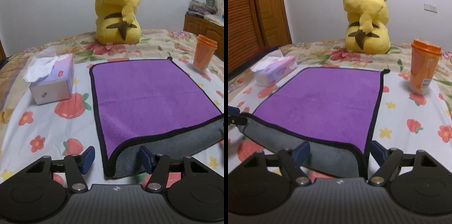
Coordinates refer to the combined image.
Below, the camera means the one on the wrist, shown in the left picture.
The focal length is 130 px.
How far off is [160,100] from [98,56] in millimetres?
350

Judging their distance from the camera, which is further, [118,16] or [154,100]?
[118,16]

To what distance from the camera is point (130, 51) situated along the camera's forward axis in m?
0.532

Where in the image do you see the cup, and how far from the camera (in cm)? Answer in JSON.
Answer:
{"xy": [204, 53], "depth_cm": 32.1}

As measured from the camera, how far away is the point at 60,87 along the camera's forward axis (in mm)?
255

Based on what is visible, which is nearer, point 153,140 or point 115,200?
point 115,200

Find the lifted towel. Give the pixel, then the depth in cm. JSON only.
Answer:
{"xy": [151, 96], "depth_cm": 27.5}

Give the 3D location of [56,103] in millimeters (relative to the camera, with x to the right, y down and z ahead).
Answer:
(-124, -20, 272)

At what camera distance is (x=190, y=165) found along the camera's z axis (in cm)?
7.9

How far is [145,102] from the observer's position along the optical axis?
0.262 m

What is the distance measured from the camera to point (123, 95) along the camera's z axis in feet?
0.905

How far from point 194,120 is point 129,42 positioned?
1.669ft

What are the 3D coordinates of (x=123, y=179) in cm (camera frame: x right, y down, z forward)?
(1.5, 9.3, 16.0)

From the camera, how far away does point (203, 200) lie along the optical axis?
37 mm

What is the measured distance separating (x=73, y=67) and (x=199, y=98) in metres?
0.359

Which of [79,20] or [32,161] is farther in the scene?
[79,20]

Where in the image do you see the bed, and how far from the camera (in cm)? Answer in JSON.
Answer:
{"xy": [35, 124], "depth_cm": 23.2}

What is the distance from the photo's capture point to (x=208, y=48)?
299 millimetres

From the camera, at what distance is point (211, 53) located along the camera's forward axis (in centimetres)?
30.6

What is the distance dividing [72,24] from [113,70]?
136.4cm
